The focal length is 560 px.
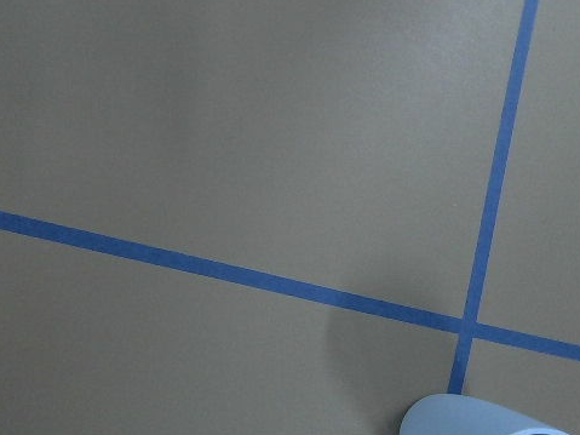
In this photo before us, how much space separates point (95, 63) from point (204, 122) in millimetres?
71

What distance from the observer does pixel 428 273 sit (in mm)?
363

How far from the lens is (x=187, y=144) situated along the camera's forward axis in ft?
1.10

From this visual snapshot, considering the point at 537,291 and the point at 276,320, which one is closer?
the point at 276,320

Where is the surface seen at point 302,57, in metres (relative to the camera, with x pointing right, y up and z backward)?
(0.008, 0.099, -0.351)

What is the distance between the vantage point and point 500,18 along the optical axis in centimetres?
37.6

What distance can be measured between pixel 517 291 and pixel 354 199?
0.13 metres

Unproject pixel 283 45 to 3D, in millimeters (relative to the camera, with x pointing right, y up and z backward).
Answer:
(-4, 106, -349)

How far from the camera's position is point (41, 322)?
12.58 inches

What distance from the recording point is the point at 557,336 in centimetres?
37.9

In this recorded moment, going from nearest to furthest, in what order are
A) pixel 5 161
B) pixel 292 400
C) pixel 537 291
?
pixel 5 161, pixel 292 400, pixel 537 291

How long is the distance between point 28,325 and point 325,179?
0.19 m

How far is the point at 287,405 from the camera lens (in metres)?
0.34

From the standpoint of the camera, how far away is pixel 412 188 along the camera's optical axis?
0.36 m

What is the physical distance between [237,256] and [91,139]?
0.11 meters

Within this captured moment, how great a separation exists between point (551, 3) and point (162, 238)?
0.30m

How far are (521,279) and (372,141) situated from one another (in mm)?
136

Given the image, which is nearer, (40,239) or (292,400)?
(40,239)

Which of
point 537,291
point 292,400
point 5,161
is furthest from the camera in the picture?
point 537,291

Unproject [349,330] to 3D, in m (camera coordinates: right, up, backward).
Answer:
(0.037, -0.071, -0.353)

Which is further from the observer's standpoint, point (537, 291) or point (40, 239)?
point (537, 291)

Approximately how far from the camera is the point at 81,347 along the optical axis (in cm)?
32.3

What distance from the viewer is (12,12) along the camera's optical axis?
1.051 ft
